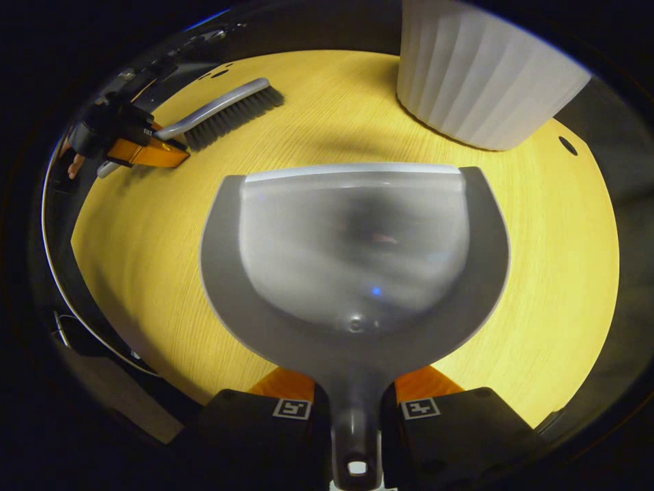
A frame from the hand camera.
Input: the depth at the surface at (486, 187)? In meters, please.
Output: Around 0.128 m.
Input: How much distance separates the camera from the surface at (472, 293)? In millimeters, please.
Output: Around 117 mm.
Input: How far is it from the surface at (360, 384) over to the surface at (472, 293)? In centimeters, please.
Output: Around 9.6 cm.
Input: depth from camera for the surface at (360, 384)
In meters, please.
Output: Around 0.089 m.
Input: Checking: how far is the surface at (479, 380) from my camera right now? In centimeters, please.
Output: Around 12.0 cm.
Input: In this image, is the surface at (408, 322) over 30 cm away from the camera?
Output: No.
